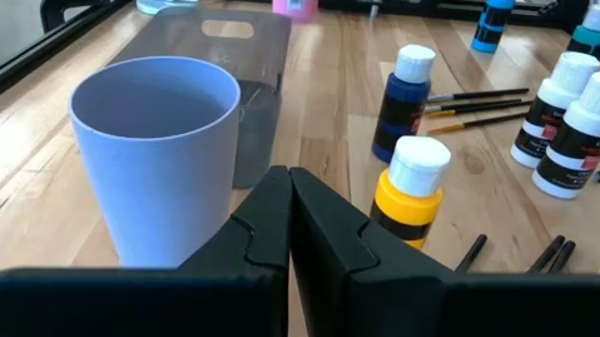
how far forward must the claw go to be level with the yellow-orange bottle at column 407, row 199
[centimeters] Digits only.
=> 8.6
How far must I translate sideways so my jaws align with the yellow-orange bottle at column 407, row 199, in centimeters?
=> right by 6.9
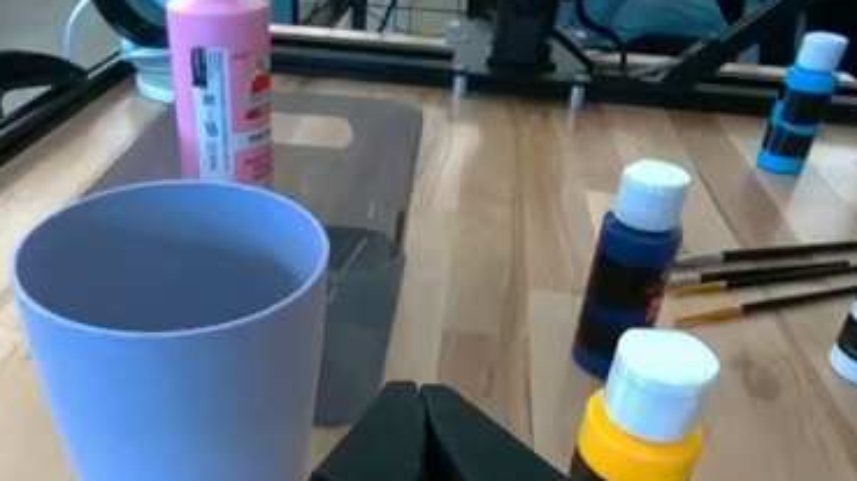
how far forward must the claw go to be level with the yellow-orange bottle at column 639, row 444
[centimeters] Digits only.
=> 8.7
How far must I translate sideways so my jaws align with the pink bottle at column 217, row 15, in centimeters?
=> left by 7.4
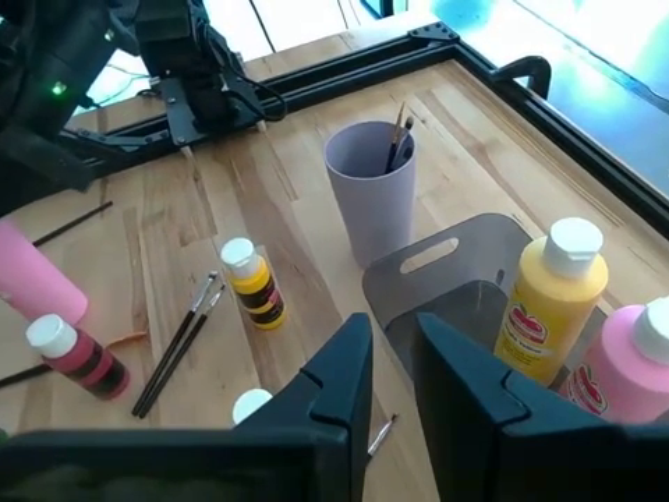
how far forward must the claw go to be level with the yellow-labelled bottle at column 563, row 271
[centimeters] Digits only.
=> 13.2
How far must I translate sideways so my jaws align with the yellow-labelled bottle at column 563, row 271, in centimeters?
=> right by 10.4
